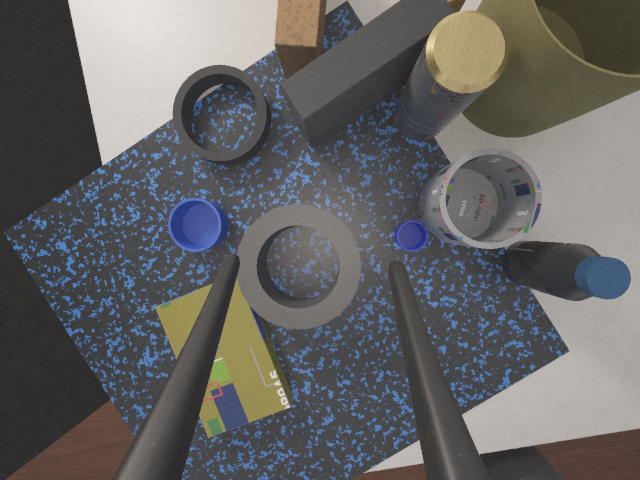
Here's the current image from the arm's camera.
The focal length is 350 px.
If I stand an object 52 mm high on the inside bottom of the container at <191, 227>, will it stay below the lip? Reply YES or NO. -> NO
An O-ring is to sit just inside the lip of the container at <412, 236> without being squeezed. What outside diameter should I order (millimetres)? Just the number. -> 26
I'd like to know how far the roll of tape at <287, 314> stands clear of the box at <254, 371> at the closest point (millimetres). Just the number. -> 5
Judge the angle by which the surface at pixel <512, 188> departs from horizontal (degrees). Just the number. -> 90
